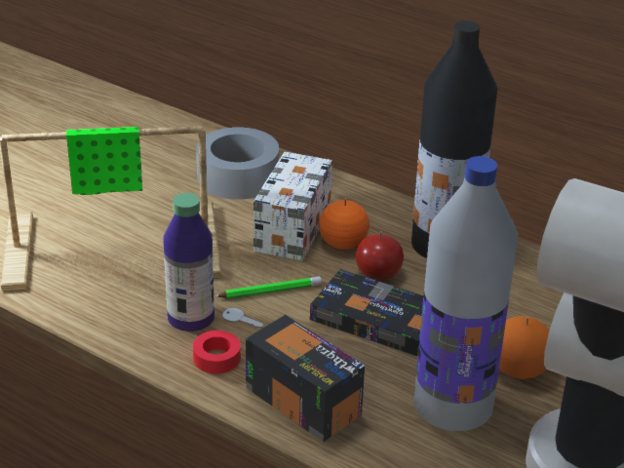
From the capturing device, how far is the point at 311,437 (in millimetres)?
1328

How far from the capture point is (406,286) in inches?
61.10

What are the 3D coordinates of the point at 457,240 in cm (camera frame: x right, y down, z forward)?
(14.2, 0.6, 121.1)

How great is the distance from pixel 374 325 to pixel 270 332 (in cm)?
14.9

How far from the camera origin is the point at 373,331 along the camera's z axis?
1453mm

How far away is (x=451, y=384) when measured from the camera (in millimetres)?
1305

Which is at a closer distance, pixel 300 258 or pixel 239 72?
pixel 300 258

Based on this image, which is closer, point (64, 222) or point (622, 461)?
point (622, 461)

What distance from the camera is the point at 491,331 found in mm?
1271

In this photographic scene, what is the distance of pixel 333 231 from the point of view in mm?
1579

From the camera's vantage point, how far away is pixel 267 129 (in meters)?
3.321

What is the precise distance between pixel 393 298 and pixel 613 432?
0.355 metres

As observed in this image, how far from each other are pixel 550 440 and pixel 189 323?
443mm

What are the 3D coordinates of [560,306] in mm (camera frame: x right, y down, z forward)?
(235, 69, 1174)

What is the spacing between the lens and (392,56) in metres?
3.694

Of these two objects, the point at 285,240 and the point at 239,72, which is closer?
the point at 285,240

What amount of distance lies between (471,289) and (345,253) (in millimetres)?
394
